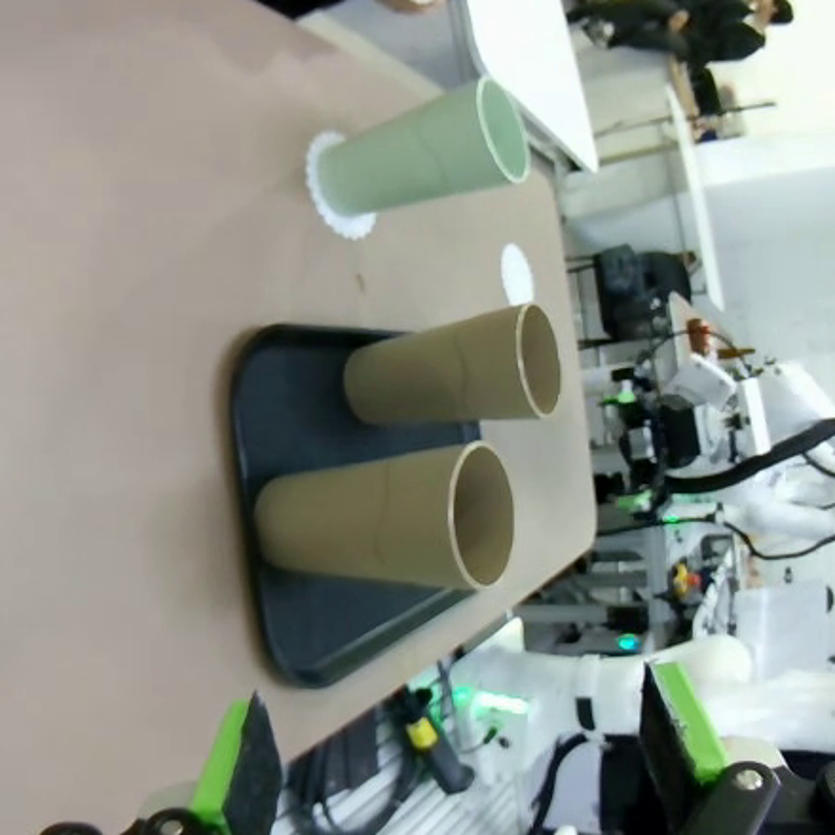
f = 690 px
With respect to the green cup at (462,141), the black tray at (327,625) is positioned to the left in the frame.
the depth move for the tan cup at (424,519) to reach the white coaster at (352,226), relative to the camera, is farther
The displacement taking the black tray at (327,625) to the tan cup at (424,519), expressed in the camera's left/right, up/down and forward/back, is 73 millimeters right, 99 millimeters up and 140 millimeters back.
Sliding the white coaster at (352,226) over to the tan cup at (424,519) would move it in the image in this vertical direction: down.
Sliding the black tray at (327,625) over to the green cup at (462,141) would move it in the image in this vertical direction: up.
